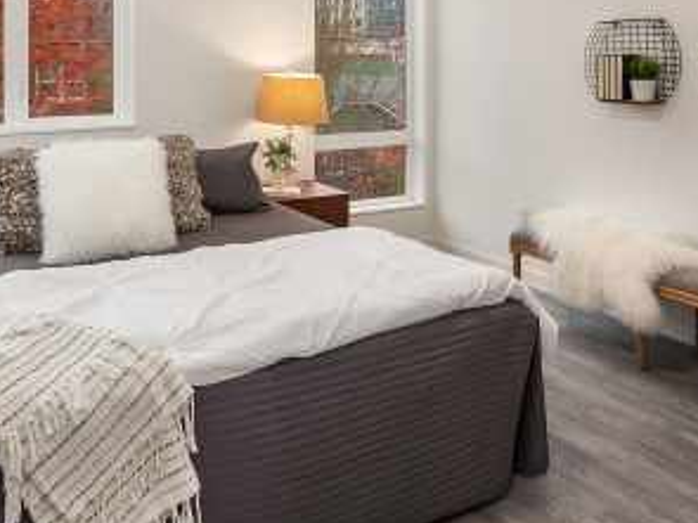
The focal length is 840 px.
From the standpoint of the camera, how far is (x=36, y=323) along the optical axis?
6.07 ft

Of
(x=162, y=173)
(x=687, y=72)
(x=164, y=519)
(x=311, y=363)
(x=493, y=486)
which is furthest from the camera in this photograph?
(x=687, y=72)

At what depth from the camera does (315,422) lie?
81.4 inches

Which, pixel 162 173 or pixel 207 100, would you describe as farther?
pixel 207 100

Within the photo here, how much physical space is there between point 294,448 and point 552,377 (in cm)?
188

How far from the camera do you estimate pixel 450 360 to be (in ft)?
7.72

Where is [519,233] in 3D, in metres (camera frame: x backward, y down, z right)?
(-4.51, -0.14, 0.86)

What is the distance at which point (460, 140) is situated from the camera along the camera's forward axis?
215 inches

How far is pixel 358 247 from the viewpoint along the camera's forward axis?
2.82 m

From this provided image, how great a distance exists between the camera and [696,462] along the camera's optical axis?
9.67 ft

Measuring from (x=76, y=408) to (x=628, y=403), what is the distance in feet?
8.02

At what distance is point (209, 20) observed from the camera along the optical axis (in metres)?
4.48

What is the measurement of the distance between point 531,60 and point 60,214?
9.76ft

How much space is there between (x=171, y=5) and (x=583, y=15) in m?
2.12

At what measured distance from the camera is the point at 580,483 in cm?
274

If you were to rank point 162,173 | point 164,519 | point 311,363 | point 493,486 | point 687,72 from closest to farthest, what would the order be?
point 164,519, point 311,363, point 493,486, point 162,173, point 687,72

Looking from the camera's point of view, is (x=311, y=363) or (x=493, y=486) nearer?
(x=311, y=363)

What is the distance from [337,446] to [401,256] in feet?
2.52

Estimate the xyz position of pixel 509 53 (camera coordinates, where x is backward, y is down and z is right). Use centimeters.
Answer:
(-503, -119, 90)

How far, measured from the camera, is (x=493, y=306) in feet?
8.19

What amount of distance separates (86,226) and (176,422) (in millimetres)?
1403

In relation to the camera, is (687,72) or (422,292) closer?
(422,292)

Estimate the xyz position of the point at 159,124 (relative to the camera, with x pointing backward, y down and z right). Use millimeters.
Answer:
(-4373, -726, -1003)
